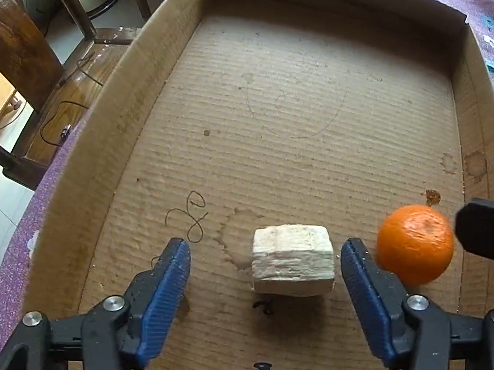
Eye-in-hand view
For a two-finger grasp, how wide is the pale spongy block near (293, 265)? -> ~3.1 cm
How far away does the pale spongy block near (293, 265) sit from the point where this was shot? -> ~10.6 cm
